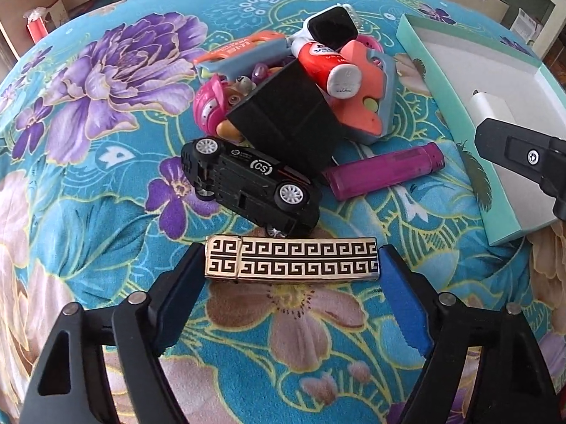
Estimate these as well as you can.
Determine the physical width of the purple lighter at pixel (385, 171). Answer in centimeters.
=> 2.0
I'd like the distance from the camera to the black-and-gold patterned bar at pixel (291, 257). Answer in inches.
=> 4.3
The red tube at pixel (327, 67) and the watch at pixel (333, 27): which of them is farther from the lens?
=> watch
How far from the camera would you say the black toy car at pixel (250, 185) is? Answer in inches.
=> 4.3
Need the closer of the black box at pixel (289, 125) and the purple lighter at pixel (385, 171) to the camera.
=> black box
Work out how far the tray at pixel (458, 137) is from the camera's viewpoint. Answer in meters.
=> 0.156
